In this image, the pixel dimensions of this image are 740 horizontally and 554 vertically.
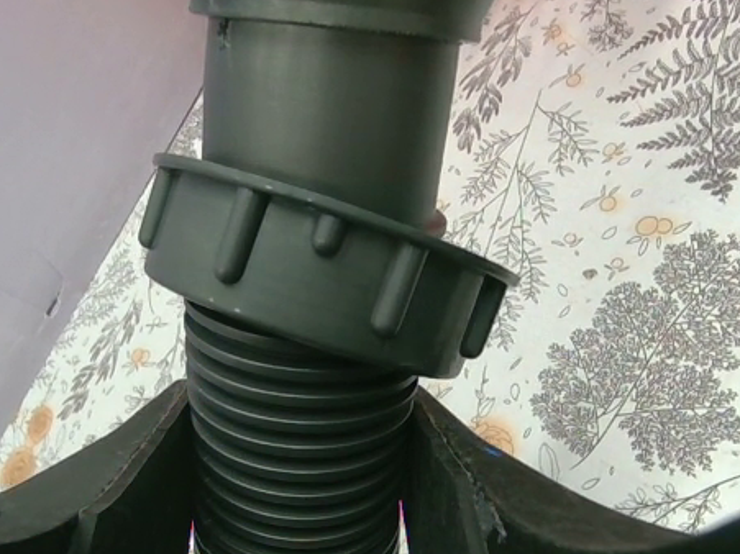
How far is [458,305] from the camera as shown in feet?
0.344

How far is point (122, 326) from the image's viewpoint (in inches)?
18.82

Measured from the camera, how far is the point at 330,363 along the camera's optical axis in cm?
10.4

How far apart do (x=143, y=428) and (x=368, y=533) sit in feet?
0.151

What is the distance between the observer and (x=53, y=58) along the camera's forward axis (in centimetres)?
46.7

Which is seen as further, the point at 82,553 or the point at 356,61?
the point at 356,61

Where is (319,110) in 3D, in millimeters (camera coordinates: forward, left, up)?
(95, 8, 24)

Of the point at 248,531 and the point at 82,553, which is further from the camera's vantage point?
the point at 248,531

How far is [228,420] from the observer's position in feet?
0.360

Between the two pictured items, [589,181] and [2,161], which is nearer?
[589,181]

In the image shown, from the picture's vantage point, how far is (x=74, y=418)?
46.0cm

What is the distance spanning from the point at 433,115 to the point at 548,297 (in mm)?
262

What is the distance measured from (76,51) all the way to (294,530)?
0.476 meters

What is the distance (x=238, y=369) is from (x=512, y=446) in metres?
0.249

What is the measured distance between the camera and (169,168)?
0.331 feet

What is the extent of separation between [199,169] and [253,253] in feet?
0.049

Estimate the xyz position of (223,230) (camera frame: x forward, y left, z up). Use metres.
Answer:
(0.095, 0.022, 0.007)

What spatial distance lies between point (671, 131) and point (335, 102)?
318 millimetres

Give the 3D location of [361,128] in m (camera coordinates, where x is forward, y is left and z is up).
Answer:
(0.097, 0.001, 0.022)

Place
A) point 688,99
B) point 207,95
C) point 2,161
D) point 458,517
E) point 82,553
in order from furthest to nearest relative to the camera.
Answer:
point 2,161
point 688,99
point 207,95
point 458,517
point 82,553

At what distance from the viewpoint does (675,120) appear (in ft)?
1.196

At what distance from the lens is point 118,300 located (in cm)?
49.1

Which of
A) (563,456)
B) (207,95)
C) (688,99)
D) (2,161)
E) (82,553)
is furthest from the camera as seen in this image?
(2,161)
